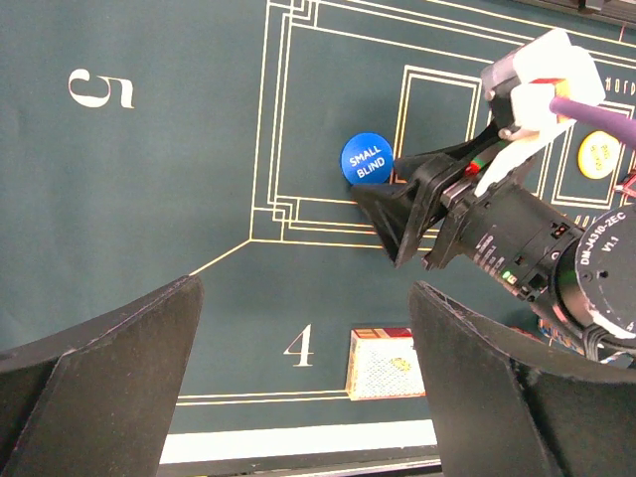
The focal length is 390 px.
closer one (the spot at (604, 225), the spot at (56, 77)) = The spot at (604, 225).
